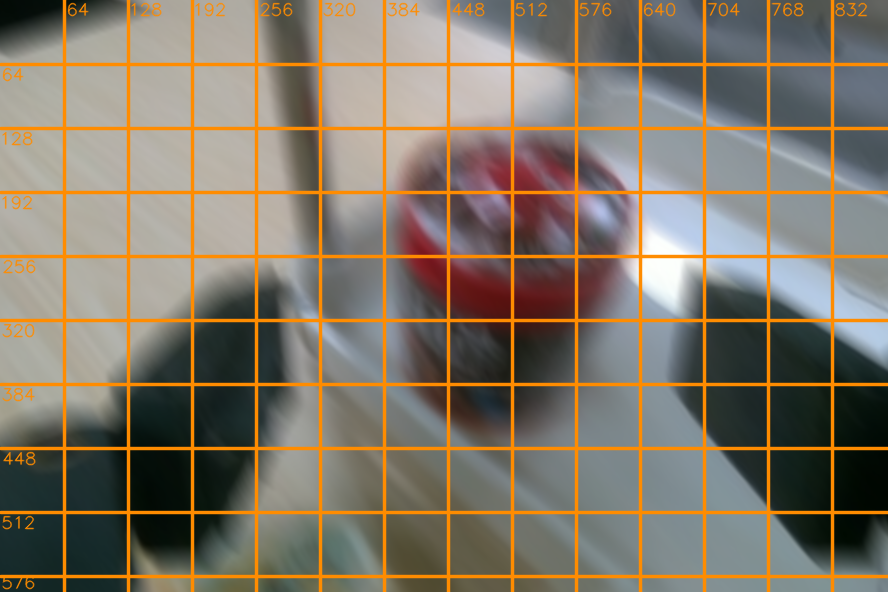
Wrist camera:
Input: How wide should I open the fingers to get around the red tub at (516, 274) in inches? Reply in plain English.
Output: About 2.3 in across.
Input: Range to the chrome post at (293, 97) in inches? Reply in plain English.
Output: Roughly 6.0 in.
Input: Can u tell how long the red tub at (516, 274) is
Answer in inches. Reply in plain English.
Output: That's around 3.5 in.
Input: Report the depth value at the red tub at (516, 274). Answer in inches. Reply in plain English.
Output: Depth: 5.7 in.
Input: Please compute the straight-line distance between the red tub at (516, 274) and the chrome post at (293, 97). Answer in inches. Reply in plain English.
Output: About 2.9 in.
